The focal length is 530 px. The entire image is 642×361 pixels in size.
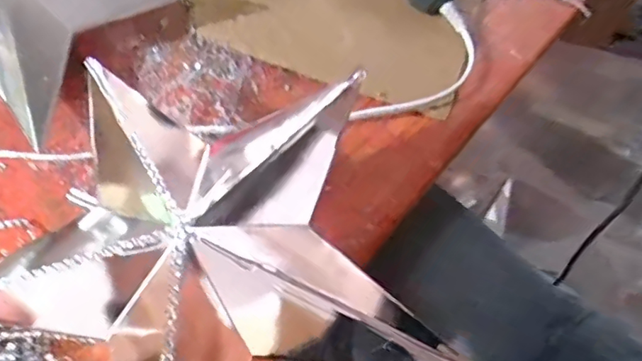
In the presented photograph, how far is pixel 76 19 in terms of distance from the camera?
0.35 m

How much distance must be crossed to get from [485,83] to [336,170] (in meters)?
0.14

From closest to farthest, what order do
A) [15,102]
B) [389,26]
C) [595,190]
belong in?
[15,102] < [389,26] < [595,190]

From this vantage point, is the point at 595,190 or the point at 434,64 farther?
the point at 595,190

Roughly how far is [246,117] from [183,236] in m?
0.16

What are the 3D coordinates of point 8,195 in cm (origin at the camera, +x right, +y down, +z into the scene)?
(-21.5, 1.0, 33.2)

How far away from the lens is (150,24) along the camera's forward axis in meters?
0.40

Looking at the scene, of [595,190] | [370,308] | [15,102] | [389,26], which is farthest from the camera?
[595,190]

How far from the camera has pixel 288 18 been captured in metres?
0.42

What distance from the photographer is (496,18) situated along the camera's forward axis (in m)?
0.45

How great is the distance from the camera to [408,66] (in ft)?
1.38

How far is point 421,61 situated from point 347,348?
0.814 feet

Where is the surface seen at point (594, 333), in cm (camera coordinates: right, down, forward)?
(21.8, 12.4, 49.3)

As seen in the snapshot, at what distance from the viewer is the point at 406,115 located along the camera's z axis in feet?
1.29

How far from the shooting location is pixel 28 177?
338mm

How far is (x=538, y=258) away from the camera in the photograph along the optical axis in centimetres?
80.3

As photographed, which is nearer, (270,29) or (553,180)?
(270,29)

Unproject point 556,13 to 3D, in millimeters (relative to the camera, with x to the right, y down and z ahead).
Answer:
(185, -137, 464)

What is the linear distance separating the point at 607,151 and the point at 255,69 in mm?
597

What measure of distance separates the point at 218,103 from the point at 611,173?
62.4 centimetres

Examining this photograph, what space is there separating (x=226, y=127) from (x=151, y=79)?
0.07 metres

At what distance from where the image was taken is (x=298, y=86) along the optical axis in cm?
39.6

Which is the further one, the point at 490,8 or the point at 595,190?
the point at 595,190
